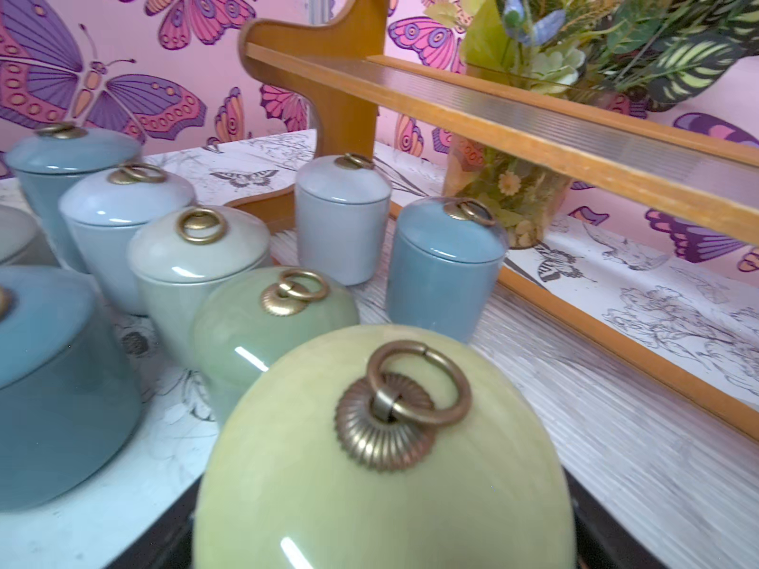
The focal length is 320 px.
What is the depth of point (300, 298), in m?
0.14
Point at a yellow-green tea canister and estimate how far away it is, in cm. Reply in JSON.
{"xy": [380, 467], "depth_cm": 6.2}
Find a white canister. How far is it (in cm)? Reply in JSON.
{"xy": [343, 221], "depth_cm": 23.3}
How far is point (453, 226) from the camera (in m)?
0.20
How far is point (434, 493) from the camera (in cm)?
6.1
